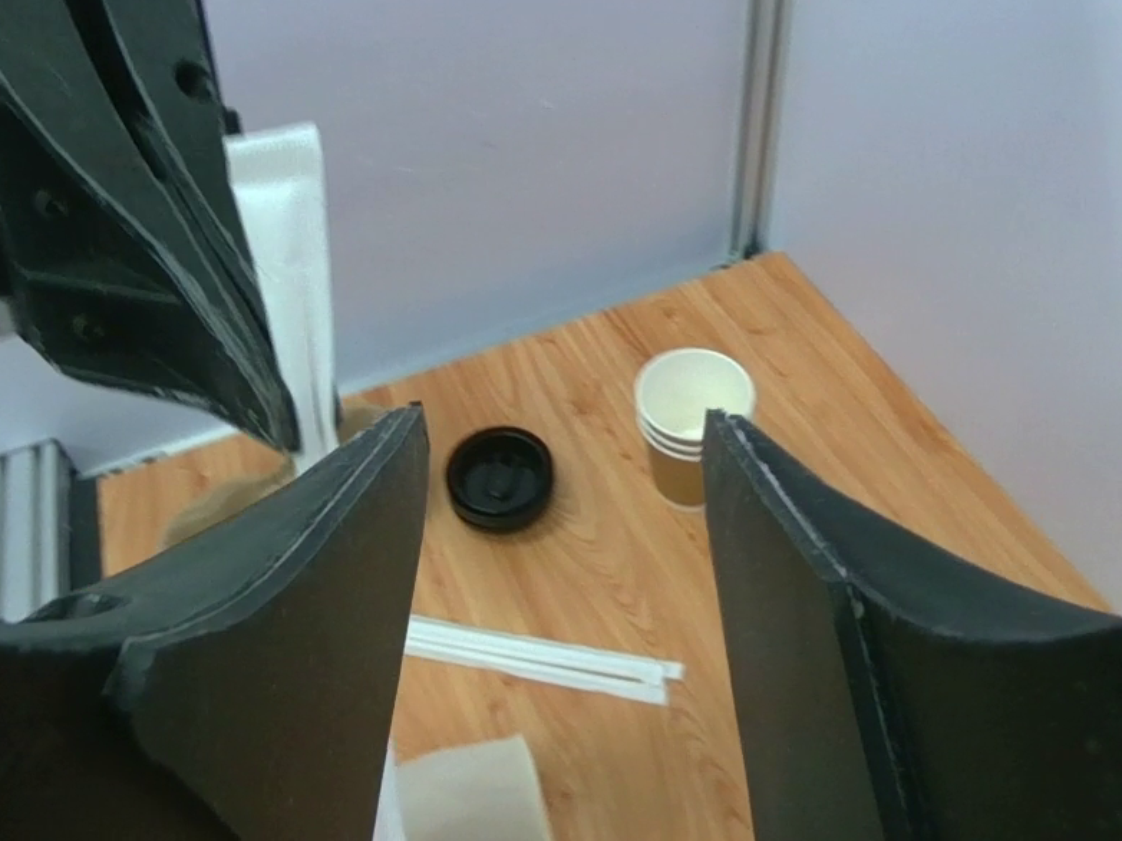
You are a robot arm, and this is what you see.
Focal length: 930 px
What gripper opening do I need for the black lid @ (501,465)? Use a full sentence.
To fit around the black lid @ (501,465), the fingers should spread 8.8 centimetres.

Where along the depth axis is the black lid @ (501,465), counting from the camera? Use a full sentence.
In camera coordinates, the black lid @ (501,465) has a depth of 78.2 centimetres.

